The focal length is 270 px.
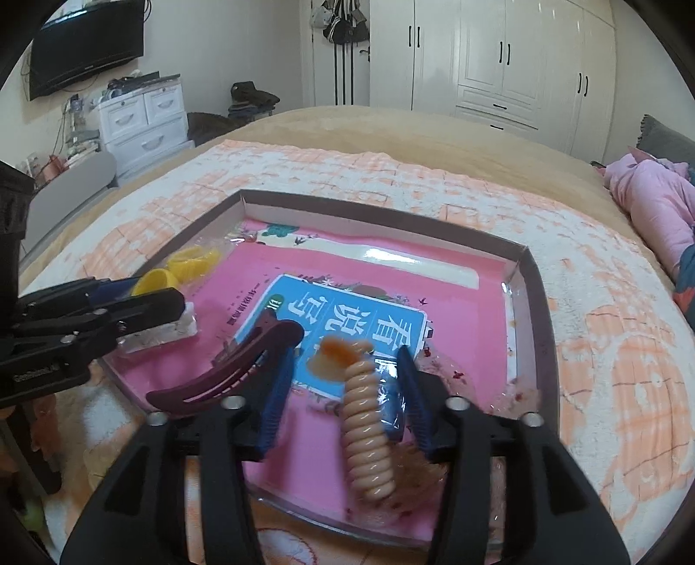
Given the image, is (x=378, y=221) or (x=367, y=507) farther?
(x=378, y=221)

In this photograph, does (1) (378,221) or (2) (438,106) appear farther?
(2) (438,106)

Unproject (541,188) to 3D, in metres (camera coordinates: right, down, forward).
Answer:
(0.428, -0.211, 0.434)

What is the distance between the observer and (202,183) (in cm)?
38.6

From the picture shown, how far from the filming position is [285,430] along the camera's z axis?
13.0cm

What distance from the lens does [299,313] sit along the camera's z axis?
0.188 meters

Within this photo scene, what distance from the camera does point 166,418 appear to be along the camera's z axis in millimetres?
62

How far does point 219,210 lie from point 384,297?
190 mm

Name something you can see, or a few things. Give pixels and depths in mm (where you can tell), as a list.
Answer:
- dark red hair clip [226, 370]: 130 mm
- peach spiral hair tie [367, 425]

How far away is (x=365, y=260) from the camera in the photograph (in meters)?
0.234

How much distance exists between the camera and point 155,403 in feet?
0.347

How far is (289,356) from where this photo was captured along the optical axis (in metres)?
0.105

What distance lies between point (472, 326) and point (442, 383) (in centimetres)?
11.1

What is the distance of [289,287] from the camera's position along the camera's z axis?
208 mm

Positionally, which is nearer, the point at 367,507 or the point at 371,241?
the point at 367,507

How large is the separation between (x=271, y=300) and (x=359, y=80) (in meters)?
3.126

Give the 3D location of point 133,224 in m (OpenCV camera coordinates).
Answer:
(-0.317, -0.093, 0.299)

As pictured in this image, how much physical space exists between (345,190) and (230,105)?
2.244 m
